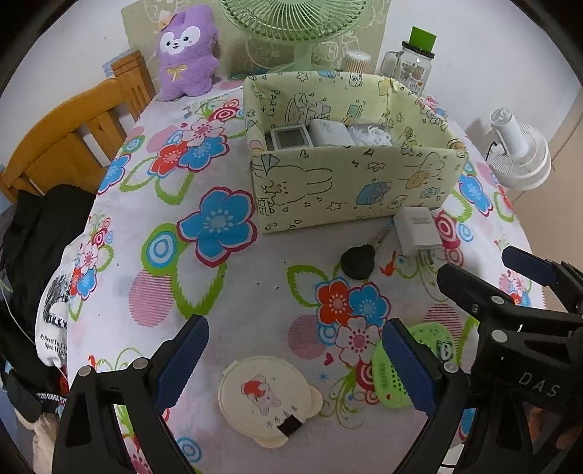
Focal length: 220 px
### in the picture how much farther away the point at (355, 376) is than the point at (265, 412)
[centimeters]
2.2 centimetres

### in the picture how much farther away the point at (210, 226) is than the point at (387, 334)
[centimeters]
11.4 centimetres

### How long would a straight line from the point at (387, 334) to the point at (367, 304) be? [centimeters]
9.0 centimetres

### I want to know how far the point at (297, 439) is from the camera. [centimeters]
14.0 centimetres

### is the point at (367, 304) closer than 8 centimetres to the camera
Reply YES or NO.
NO

### In this picture, how far from the camera is the point at (335, 201)? [centimeters]
17.9 centimetres

### Could you tell me how far apart the point at (265, 412) and the point at (355, 376) really are? [centimeters]
8.1 centimetres

